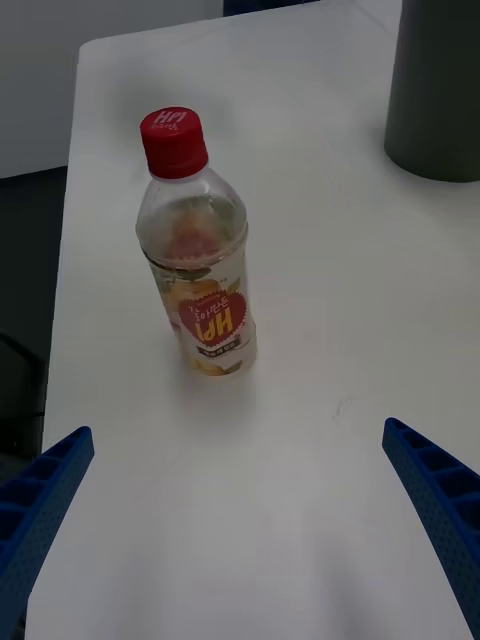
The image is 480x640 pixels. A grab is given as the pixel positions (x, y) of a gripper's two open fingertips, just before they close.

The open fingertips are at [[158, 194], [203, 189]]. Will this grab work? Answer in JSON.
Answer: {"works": false, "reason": "too_narrow"}

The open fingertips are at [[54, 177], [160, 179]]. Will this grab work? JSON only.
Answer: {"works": false, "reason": "finger_hits_object"}

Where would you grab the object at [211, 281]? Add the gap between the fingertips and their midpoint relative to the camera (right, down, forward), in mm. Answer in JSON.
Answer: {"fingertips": [[109, 195], [253, 177]], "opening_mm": 76, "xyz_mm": [-28, -72, 205]}

